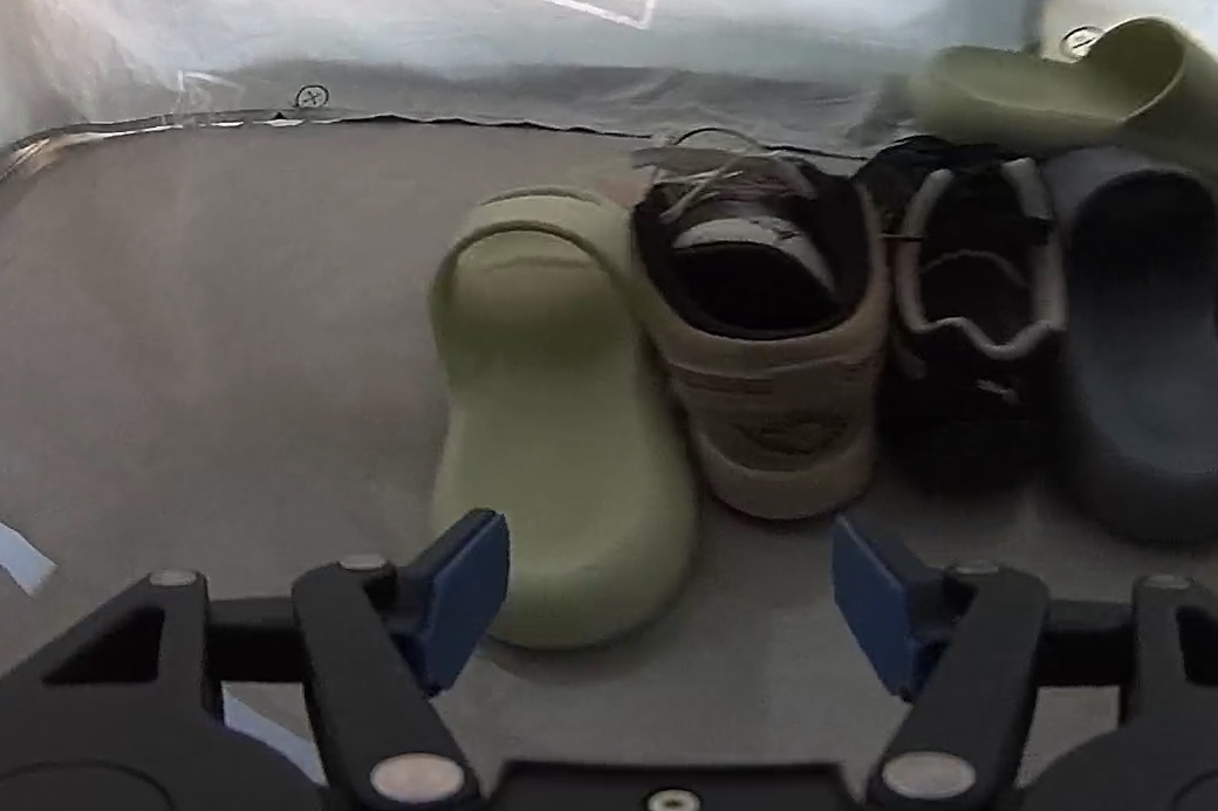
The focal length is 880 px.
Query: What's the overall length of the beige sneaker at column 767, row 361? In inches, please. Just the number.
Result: 5.6
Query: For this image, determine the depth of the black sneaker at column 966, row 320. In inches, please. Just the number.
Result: 11.0
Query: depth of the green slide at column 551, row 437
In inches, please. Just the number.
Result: 12.4
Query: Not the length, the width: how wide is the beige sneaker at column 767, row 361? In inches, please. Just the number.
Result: 3.1
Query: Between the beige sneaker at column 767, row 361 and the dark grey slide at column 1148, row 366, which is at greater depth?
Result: dark grey slide
